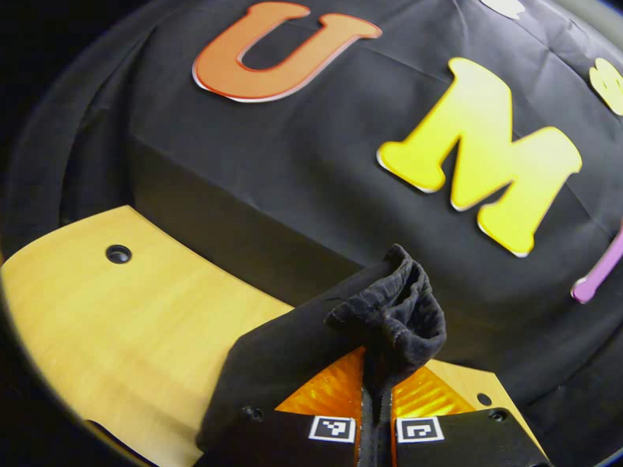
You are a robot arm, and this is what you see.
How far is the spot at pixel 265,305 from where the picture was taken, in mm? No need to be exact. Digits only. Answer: 476
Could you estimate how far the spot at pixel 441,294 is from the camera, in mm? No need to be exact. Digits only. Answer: 415
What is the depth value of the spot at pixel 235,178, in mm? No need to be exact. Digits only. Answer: 402
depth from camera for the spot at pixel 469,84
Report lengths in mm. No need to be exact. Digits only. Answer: 280
